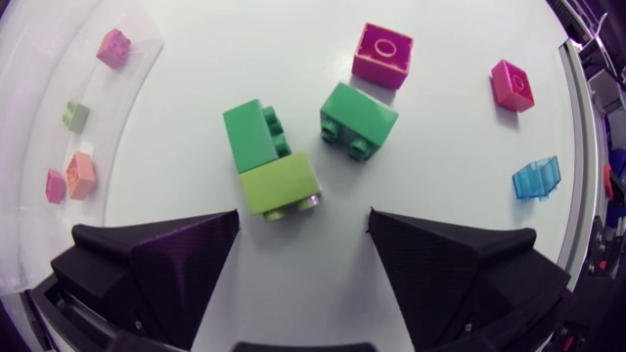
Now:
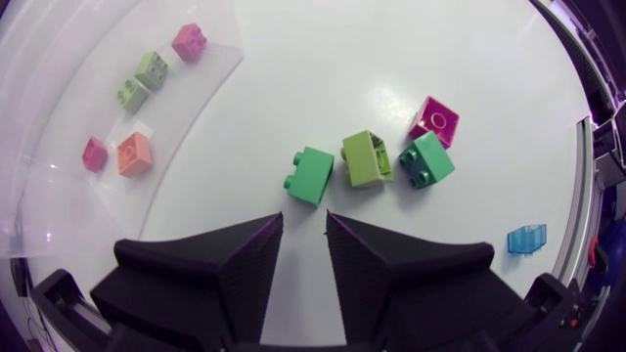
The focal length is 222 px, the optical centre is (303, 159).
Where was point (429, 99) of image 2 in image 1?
[368, 26]
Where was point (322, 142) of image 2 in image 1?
hidden
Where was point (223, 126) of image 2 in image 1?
[148, 122]
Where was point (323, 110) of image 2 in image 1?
[244, 73]
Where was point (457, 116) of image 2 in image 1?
[410, 39]
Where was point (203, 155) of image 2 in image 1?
[135, 158]
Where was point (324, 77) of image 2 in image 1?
[243, 39]
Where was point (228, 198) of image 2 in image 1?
[161, 198]
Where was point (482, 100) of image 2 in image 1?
[442, 25]
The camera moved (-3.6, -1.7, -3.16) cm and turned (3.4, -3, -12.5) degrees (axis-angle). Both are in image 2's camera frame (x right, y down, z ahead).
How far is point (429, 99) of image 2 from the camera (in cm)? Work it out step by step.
Match in image 1: (368, 26)
Lens distortion: too large to triangulate
Depth ≈ 14.8 cm
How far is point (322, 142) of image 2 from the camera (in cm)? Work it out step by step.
Match in image 1: hidden, so can't triangulate
Depth ≈ 16.9 cm
